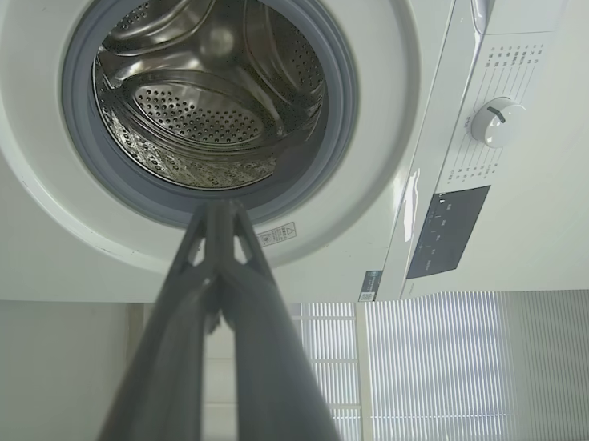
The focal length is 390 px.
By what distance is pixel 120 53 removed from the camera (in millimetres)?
417

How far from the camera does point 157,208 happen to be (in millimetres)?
519

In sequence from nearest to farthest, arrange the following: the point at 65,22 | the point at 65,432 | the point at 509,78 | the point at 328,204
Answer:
the point at 65,22 < the point at 509,78 < the point at 328,204 < the point at 65,432

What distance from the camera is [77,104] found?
0.411 metres

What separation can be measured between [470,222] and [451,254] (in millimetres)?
59

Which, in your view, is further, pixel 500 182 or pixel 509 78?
pixel 500 182

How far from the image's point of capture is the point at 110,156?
47.0cm

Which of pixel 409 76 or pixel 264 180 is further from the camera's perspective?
pixel 264 180

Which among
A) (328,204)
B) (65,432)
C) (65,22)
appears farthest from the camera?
(65,432)

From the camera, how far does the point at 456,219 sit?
0.571 m

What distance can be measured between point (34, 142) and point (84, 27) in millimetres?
161

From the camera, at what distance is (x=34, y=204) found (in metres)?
0.467

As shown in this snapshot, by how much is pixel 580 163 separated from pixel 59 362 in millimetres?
1223

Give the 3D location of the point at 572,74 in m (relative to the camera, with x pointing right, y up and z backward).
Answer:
(0.312, 0.166, -0.466)

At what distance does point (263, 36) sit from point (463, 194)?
12.89 inches

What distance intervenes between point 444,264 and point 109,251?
0.490 metres

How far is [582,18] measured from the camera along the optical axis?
1.384 feet

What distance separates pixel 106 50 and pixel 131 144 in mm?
122

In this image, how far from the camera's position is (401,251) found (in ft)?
1.918

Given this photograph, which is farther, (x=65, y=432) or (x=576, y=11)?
(x=65, y=432)

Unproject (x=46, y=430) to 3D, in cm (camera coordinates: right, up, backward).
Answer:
(-64.2, -55.5, -97.2)

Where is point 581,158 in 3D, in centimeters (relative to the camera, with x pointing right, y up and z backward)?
(36.8, 8.1, -54.7)

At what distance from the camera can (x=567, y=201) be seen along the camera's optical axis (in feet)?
1.948
